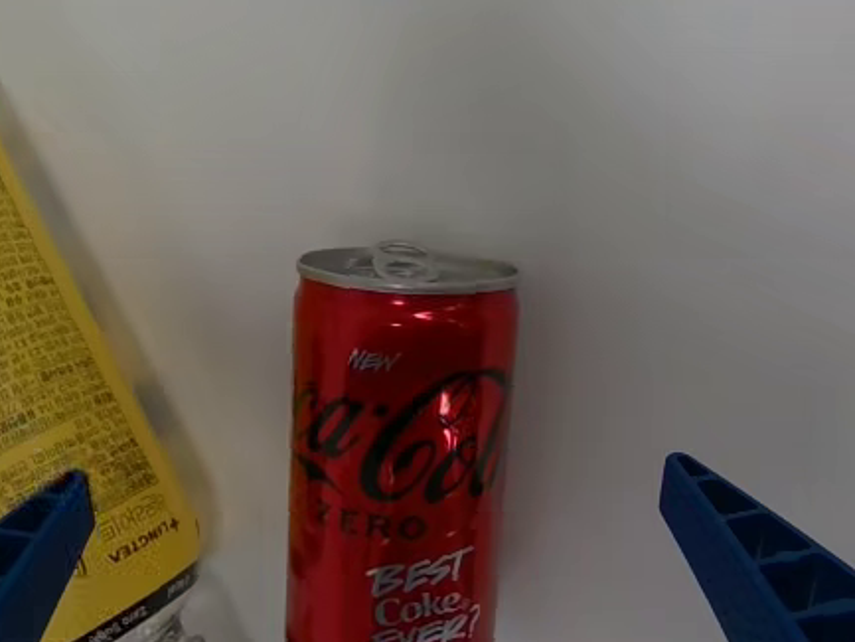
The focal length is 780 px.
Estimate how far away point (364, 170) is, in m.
0.213
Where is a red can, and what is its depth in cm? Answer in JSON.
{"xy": [401, 388], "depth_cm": 15.9}
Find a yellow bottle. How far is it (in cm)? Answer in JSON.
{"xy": [4, 370], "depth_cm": 20.3}
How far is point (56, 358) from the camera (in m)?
0.212
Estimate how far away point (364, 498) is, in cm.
16.3
